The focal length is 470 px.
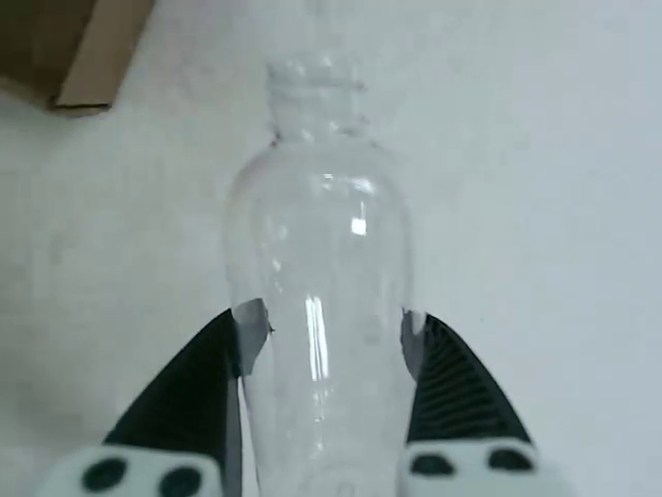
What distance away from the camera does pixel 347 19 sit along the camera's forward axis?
7.79 inches

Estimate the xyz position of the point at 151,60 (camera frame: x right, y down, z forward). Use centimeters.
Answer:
(-8.0, -8.1, 20.0)

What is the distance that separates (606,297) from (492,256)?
66 millimetres

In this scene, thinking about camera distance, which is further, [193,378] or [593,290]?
[593,290]

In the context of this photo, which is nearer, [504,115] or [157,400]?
[157,400]

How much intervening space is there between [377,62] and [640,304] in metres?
0.18

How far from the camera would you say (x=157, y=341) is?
24.1 centimetres

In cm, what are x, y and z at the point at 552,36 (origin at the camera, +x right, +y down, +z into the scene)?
(9.3, -9.2, 20.3)

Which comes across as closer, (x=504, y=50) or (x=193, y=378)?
(x=193, y=378)

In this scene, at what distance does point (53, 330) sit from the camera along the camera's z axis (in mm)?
238

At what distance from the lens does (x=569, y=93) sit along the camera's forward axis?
21.0cm

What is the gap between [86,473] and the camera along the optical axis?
6.2 centimetres

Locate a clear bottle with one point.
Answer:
[322, 207]

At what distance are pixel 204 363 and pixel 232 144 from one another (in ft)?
0.46

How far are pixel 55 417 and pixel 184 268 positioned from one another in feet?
0.38

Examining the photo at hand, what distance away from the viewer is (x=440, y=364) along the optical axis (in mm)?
92

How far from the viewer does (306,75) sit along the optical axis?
0.20 metres

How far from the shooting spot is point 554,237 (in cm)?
23.1
